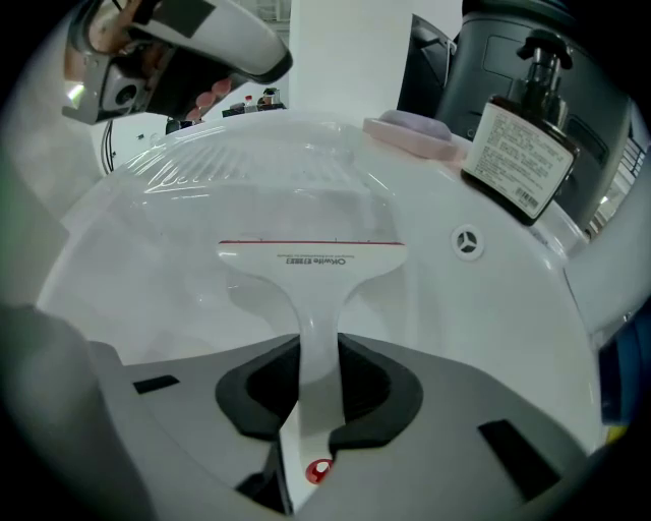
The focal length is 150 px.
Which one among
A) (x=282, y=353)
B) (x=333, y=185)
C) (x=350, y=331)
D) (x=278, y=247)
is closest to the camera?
(x=282, y=353)

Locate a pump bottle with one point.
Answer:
[524, 142]

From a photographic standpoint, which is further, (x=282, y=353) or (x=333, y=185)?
(x=333, y=185)

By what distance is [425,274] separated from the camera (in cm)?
12.9

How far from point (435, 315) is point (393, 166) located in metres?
0.159

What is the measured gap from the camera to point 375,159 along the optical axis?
0.555 feet

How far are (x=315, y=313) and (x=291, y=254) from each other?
4.1cm

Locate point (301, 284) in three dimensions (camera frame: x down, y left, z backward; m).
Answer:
(0.017, 0.015, -0.098)

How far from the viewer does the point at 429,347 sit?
0.118 m

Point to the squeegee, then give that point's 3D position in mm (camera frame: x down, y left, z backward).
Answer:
(310, 267), at (6, 9, -100)

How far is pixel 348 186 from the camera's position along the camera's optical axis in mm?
173

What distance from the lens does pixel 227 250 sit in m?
0.105

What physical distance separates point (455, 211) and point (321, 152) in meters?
0.218

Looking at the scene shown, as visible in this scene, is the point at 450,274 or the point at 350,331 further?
the point at 350,331

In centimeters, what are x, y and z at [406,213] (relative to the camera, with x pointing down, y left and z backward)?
(-4.6, -8.4, -14.2)

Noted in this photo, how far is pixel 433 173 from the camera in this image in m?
0.106

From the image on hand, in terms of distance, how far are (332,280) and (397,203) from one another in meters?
0.116

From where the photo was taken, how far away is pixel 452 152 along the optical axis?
0.106 meters

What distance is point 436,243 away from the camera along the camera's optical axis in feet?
0.380
